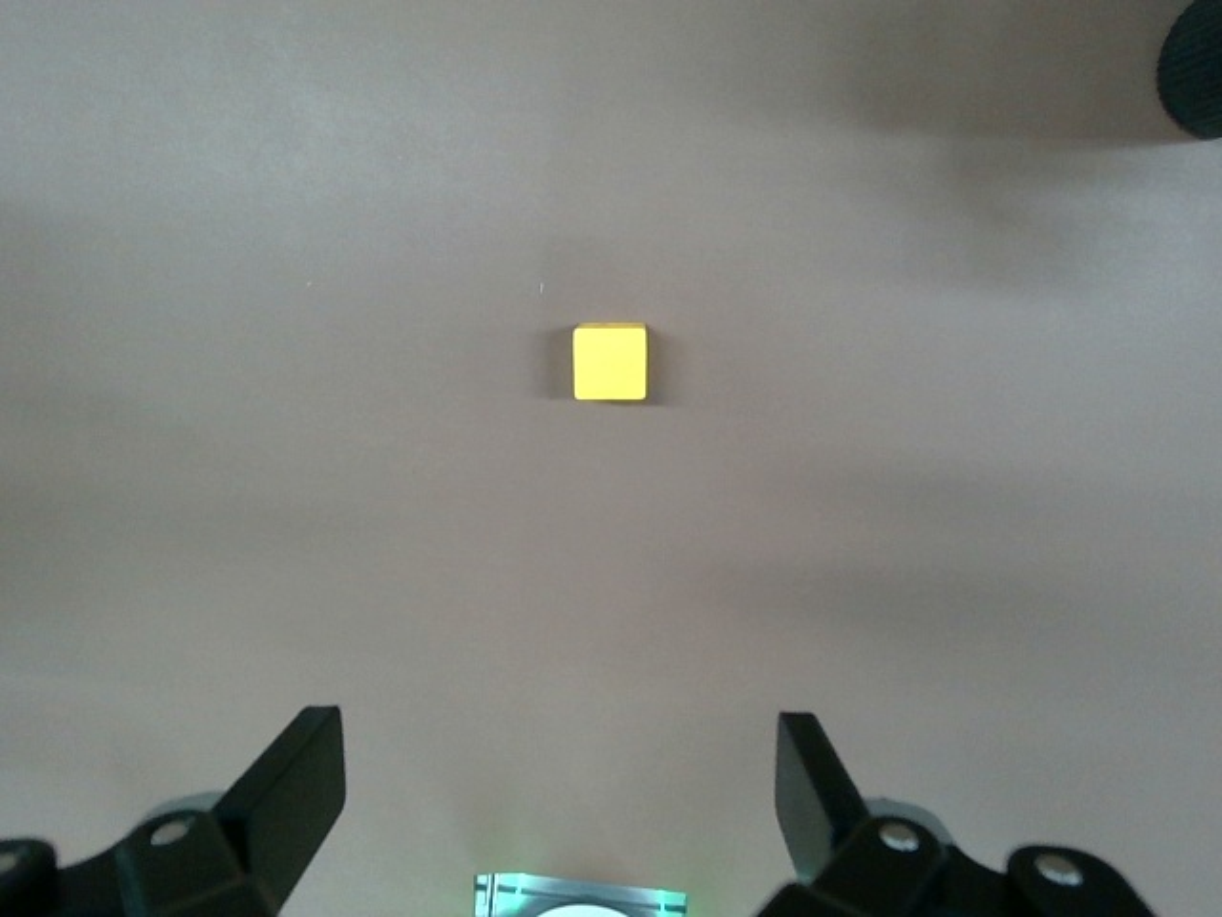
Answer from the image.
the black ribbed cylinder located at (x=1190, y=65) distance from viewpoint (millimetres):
470
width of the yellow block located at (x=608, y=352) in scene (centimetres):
5
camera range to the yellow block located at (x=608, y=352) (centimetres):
49
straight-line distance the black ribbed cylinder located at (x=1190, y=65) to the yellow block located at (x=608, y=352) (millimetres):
415
